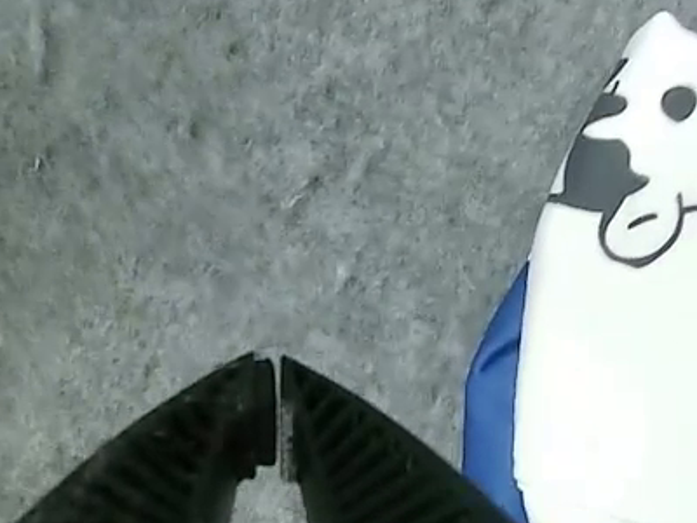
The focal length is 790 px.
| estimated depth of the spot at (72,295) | 24.9 cm |
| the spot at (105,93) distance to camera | 24.6 cm |
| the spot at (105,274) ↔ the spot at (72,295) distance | 1.2 cm |
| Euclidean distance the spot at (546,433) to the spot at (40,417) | 15.7 cm |
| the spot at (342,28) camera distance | 25.3 cm |
